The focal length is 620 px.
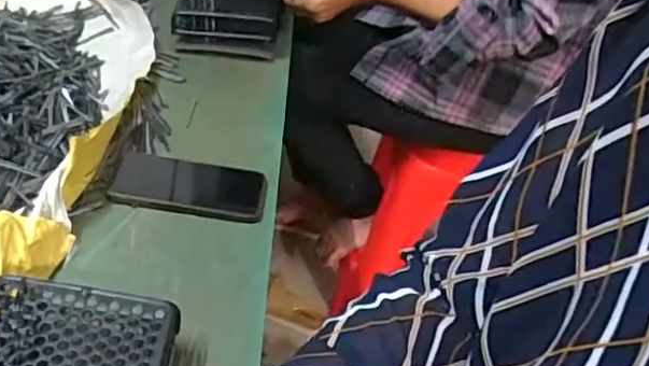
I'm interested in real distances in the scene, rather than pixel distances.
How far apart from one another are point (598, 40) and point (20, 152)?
555mm

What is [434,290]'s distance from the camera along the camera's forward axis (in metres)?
0.380

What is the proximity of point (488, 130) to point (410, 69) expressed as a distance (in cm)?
14.5

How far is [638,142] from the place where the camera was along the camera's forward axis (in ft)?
0.911

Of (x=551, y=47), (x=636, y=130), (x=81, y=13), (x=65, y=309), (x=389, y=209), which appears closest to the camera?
(x=636, y=130)

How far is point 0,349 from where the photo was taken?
400 millimetres

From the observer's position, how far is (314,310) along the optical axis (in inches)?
52.19

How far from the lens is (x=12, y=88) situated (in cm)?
68.7

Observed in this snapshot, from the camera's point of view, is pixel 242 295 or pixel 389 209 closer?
pixel 242 295

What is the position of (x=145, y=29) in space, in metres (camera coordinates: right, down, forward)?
(-0.263, -0.227, 0.886)

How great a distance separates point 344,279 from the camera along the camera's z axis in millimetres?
1293

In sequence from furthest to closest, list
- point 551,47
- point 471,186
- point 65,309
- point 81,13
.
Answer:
point 81,13
point 551,47
point 65,309
point 471,186

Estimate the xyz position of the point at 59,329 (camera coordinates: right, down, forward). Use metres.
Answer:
(-0.193, 0.108, 0.425)

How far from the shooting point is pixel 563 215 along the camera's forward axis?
0.310 m

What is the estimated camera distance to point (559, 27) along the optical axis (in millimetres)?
814

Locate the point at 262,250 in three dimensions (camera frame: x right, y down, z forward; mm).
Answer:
(-62, 65, 602)

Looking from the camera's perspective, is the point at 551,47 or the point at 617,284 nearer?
the point at 617,284

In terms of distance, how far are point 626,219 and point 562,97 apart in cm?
6.9

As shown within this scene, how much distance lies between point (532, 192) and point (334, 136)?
1022mm

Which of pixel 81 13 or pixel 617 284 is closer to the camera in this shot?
pixel 617 284

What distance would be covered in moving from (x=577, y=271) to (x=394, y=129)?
0.720 meters

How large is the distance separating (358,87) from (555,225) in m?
0.711

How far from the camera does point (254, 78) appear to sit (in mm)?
882
